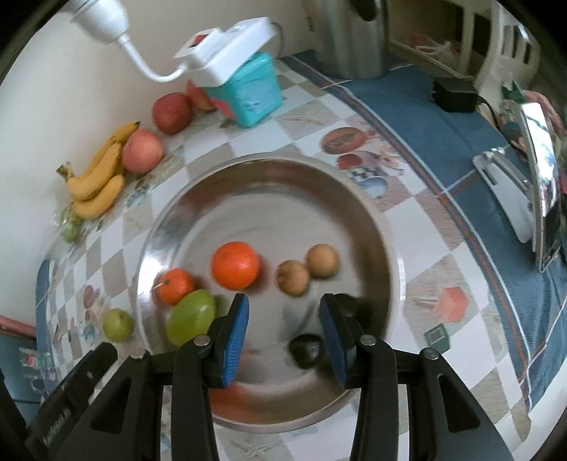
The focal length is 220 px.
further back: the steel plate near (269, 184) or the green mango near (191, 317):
The steel plate
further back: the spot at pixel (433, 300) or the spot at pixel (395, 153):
The spot at pixel (395, 153)
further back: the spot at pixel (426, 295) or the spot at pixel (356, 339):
The spot at pixel (426, 295)
